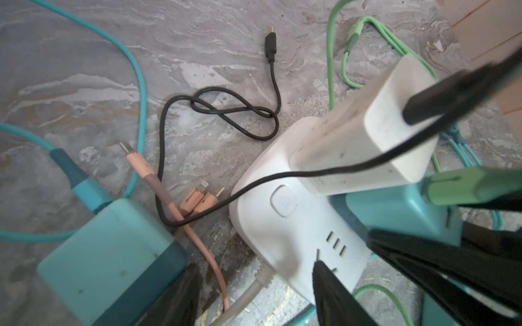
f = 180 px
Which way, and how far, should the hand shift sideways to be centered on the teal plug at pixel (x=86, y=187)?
3.3 inches left

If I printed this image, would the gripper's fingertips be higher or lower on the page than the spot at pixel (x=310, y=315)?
higher

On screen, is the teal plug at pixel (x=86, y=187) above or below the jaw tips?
above

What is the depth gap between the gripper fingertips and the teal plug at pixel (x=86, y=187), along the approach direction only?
0.6 inches

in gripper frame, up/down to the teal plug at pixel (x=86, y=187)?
1.5 inches up

